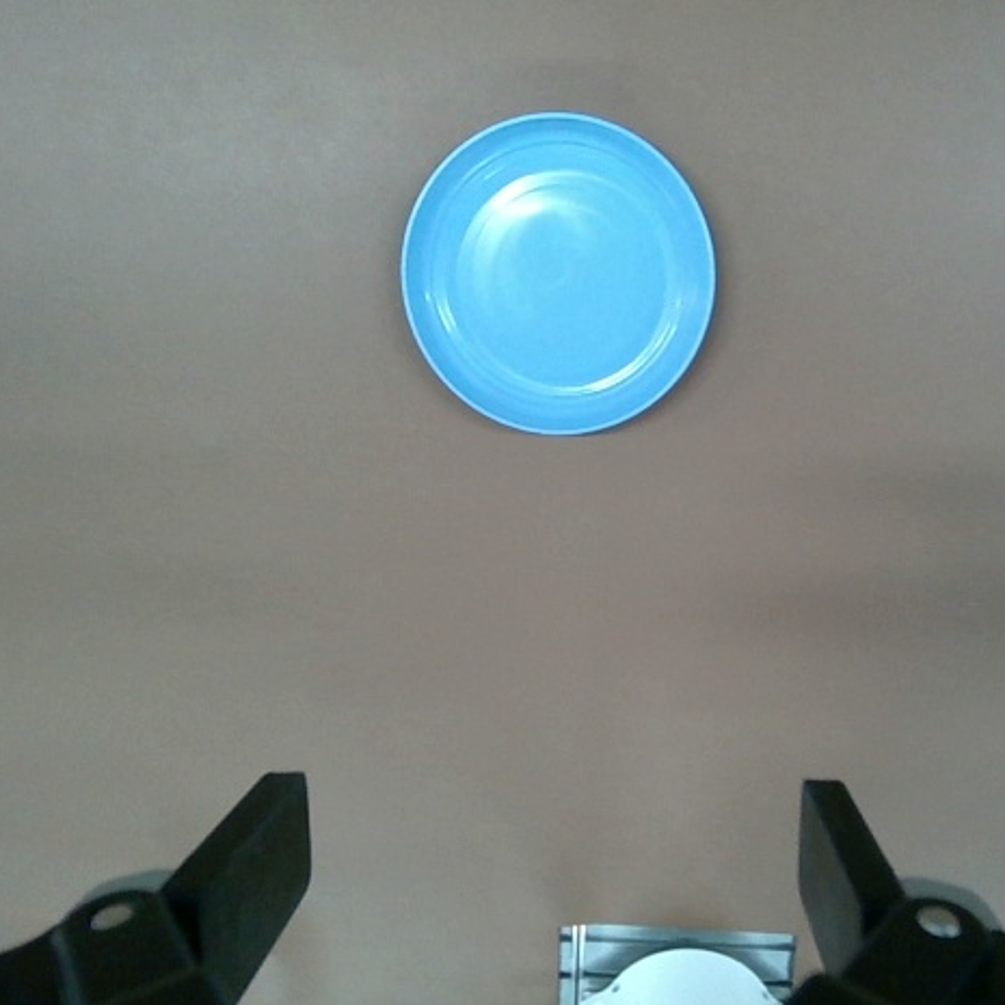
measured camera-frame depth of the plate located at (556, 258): 54.1 cm.
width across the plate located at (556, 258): 19.8 cm.
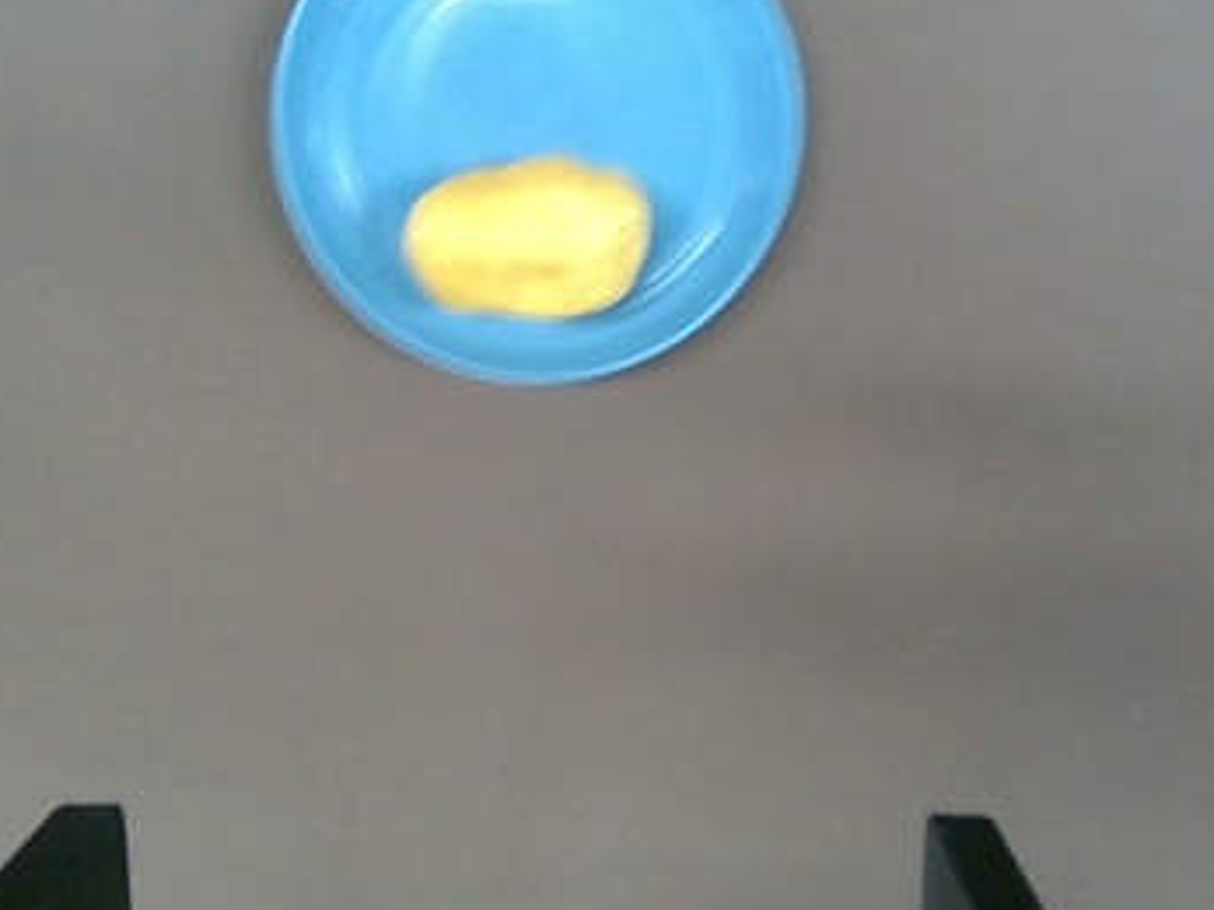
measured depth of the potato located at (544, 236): 49.1 cm.
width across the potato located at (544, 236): 5.8 cm.
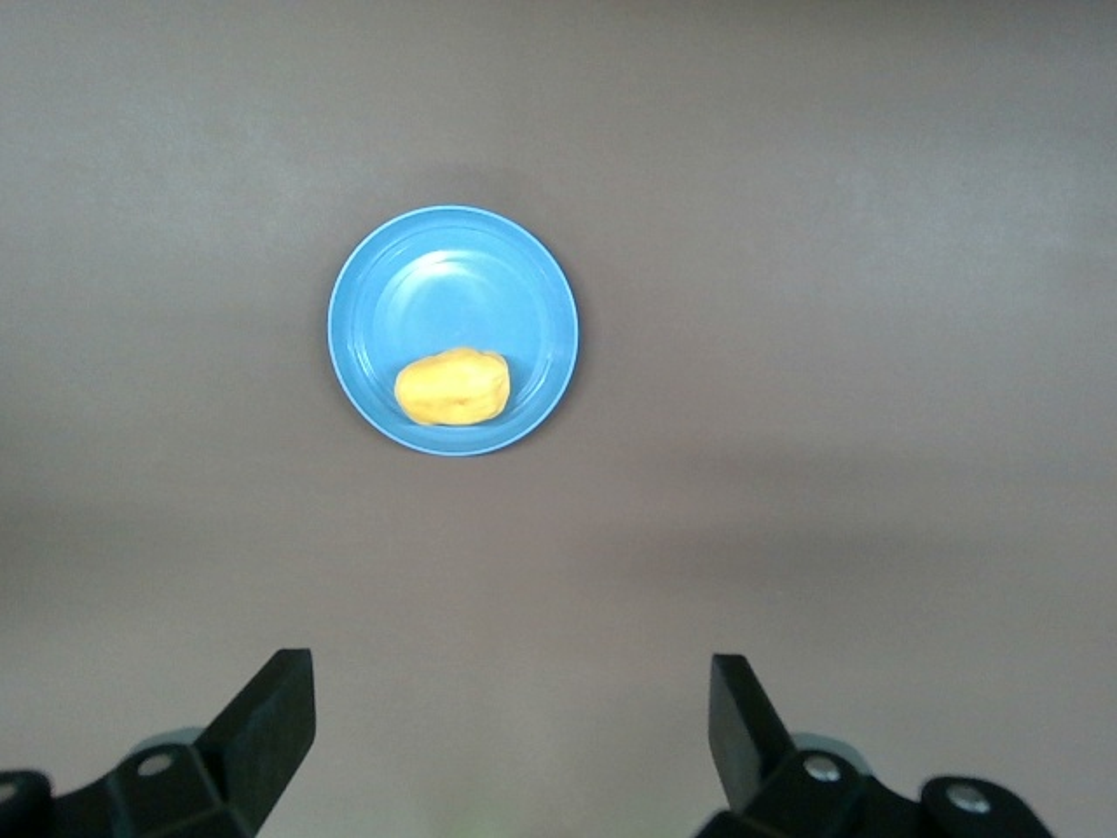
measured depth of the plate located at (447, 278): 54.7 cm.
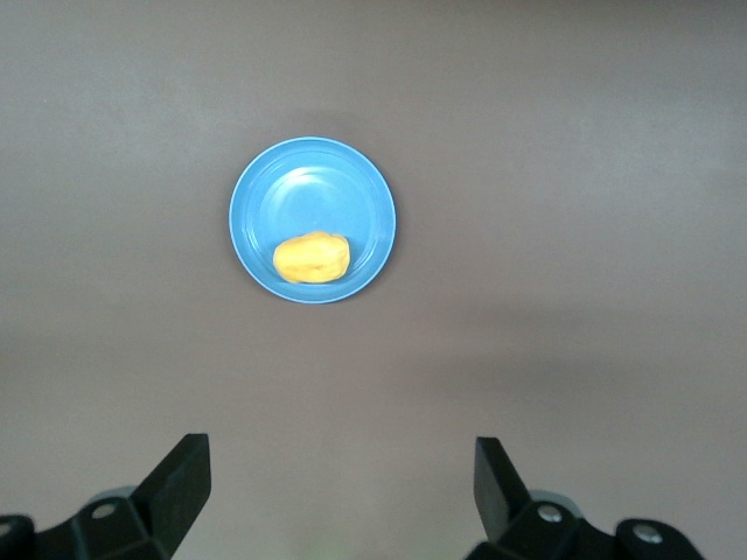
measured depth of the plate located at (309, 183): 54.9 cm.
